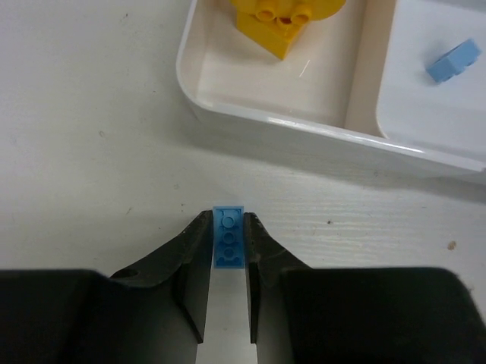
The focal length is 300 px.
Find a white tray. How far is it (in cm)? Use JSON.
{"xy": [289, 104], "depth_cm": 16.3}
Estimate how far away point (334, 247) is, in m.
0.163
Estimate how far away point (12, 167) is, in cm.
16.0
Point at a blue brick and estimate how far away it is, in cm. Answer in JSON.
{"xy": [226, 218], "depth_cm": 14.9}
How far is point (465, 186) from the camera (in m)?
0.166
